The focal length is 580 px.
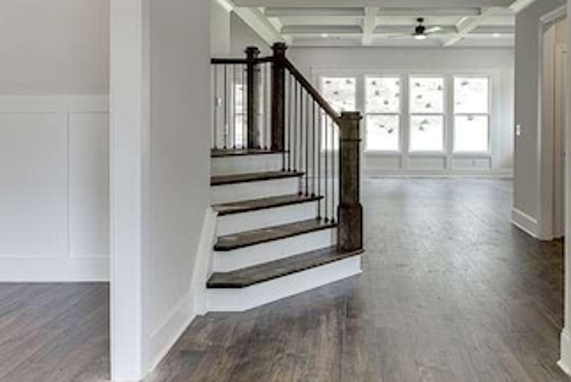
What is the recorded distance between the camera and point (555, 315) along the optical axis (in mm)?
3632

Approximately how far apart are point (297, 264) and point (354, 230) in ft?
2.06

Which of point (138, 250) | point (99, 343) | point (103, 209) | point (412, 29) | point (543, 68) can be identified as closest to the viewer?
point (138, 250)

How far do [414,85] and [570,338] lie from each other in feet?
30.4

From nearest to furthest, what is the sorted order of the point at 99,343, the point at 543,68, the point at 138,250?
the point at 138,250, the point at 99,343, the point at 543,68

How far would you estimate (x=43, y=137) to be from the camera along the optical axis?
14.9ft

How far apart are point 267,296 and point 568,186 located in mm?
2079

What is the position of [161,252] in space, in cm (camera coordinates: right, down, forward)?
(-64, 31, 317)

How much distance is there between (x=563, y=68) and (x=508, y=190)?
13.2 feet

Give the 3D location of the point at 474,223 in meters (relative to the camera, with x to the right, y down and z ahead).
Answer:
(2.25, 0.38, 6.76)

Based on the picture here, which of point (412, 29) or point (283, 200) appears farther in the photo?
point (412, 29)

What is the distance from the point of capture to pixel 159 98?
9.98 ft

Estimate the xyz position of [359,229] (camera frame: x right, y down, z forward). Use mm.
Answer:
(600, 293, 4622)

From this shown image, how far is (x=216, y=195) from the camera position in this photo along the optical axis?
447 centimetres

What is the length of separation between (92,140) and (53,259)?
3.05 feet

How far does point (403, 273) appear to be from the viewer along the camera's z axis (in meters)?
4.70

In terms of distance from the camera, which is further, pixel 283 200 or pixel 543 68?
pixel 543 68

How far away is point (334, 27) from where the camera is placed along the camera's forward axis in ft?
30.7

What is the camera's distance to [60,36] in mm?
4468

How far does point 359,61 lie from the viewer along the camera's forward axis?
453 inches

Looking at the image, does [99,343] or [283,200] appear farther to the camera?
[283,200]

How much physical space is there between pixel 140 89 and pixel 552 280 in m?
3.40

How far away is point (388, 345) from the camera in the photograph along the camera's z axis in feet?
10.7
